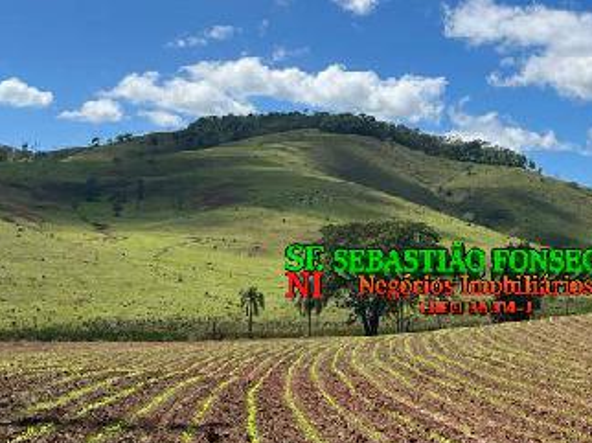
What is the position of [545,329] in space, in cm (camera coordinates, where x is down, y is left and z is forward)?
(882, -2012, 6231)

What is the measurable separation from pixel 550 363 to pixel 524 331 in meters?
18.8

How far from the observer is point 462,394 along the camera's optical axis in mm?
36294

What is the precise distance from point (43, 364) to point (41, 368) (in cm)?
357

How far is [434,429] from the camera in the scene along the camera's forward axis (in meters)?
28.5

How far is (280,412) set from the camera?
1339 inches

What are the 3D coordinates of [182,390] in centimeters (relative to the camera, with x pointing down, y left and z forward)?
(848, 541, 4108)

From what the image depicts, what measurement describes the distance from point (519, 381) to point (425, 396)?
19.1 feet

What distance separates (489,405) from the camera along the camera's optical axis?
3286 centimetres

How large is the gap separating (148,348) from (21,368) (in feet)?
93.4

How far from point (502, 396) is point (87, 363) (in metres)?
31.6

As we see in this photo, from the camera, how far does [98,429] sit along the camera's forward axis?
1173 inches

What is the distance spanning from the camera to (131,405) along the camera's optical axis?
35.5 meters

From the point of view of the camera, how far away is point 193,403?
121ft

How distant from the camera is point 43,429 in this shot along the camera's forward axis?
29.5 meters

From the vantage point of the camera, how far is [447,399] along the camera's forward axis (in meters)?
35.0

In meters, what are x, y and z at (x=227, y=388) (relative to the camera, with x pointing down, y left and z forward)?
(8.66, 3.38, 42.07)
